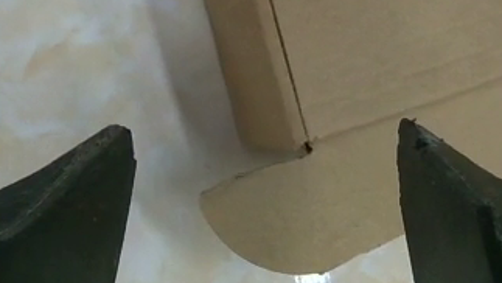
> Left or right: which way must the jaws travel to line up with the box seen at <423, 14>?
Right, that's it.
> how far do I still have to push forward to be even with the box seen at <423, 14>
Approx. 3.2 inches.
